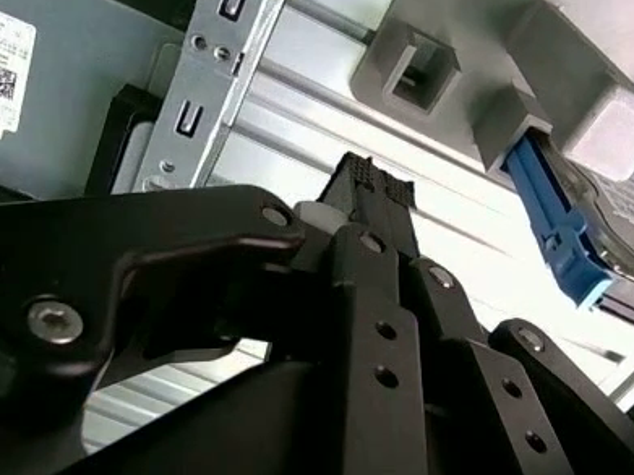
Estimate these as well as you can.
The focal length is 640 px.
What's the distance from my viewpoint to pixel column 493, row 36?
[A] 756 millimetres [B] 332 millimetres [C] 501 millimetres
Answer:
B
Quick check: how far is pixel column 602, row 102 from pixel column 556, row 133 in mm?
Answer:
23 millimetres
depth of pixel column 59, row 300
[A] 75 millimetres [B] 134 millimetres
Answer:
A
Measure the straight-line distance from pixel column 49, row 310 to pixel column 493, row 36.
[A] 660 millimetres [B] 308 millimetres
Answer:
B
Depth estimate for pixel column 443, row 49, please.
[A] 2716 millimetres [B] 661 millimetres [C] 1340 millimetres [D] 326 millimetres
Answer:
D
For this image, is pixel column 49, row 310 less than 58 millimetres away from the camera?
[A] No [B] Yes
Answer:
A
